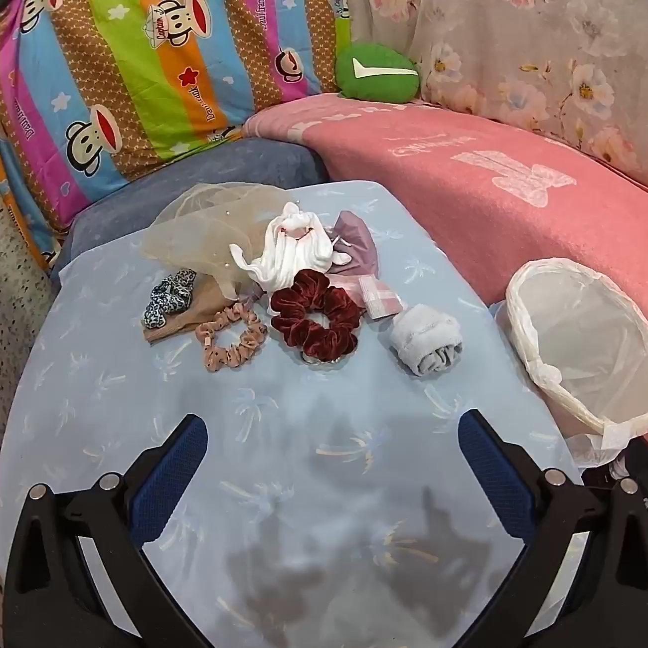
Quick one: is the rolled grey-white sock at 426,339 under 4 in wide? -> Yes
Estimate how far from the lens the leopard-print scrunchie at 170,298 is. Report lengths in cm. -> 30.6 cm
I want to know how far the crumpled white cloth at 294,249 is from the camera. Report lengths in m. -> 0.303 m
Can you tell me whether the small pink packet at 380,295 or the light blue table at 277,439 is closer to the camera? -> The light blue table
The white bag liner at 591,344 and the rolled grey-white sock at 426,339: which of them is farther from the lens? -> The white bag liner
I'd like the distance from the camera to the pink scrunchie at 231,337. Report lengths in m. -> 0.305 m
